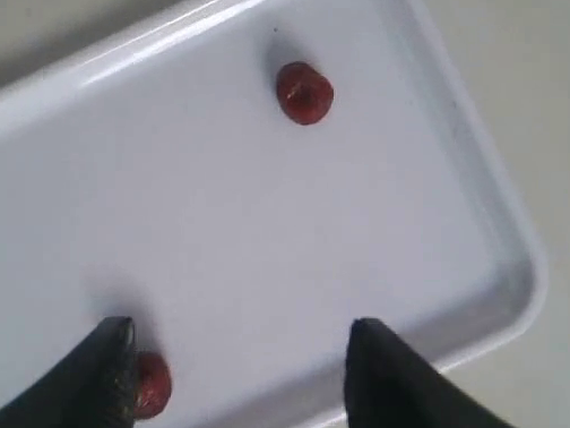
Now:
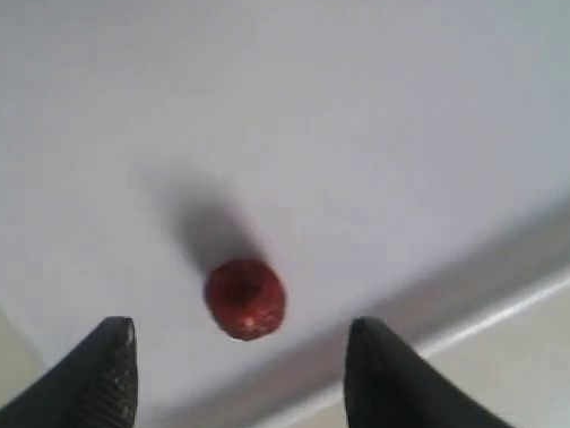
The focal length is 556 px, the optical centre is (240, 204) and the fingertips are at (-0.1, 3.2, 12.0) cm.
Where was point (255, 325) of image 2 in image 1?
[143, 403]
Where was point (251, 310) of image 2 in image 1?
[143, 391]
